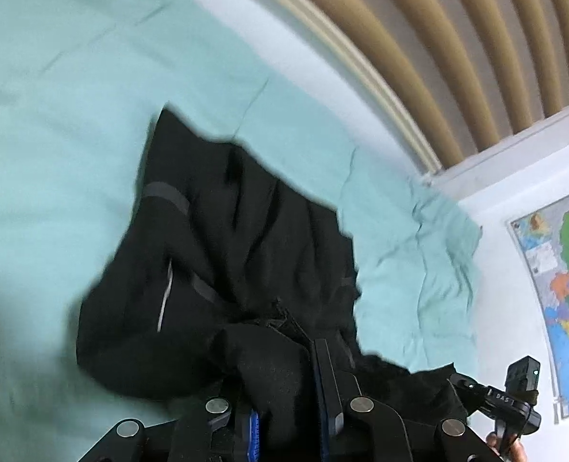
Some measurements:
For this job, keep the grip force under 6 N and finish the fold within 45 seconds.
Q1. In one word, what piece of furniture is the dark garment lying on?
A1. Bed

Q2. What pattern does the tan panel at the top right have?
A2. Parallel ridges or channels

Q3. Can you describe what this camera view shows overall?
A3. A dark piece of clothing lies bunched up on a bed covered with a pale green sheet. Black gripper parts with metal screws fill the bottom of the view. A tan ridged panel runs along the top right, and a colorful picture or map is on the right side.

Q4. Check whether the distance from the camera to the padded beige headboard seen at [443, 39] is below 40 centimetres. Return a boolean.
A4. False

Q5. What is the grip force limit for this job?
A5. The grip force must stay under 6 N.

